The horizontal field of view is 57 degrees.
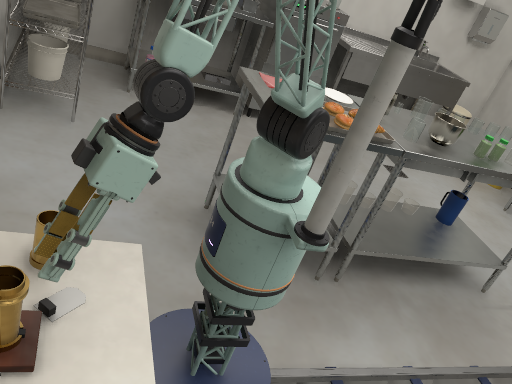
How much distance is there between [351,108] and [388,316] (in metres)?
1.17

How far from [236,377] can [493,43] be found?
5.35m

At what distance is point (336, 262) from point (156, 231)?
111.5 centimetres

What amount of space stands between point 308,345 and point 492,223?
9.360 feet

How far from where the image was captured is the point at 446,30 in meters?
5.26

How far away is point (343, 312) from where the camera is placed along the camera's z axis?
254.6cm

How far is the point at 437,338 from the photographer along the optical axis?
262.9 cm

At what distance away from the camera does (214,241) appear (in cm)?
129.8

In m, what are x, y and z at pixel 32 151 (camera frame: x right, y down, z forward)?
(-1.339, -0.243, 2.846)

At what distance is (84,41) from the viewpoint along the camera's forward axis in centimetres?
303.3

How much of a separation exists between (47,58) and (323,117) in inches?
104.24

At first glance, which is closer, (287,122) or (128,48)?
(287,122)

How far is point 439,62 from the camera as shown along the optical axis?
17.965 feet

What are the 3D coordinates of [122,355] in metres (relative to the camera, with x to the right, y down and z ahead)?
(-0.242, 0.297, 0.863)

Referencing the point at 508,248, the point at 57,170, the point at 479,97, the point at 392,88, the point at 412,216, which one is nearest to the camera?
the point at 392,88

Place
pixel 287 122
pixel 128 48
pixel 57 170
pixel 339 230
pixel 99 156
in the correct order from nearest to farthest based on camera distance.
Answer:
pixel 99 156 → pixel 287 122 → pixel 339 230 → pixel 57 170 → pixel 128 48

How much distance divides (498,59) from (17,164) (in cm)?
537.3

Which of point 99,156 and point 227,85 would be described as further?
point 227,85

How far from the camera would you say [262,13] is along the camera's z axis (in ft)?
13.96

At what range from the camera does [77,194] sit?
81.1 centimetres

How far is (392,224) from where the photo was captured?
3.06 m

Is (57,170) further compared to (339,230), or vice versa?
(57,170)

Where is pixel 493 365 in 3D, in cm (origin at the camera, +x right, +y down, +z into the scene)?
(129.6, 94.7, 259.3)
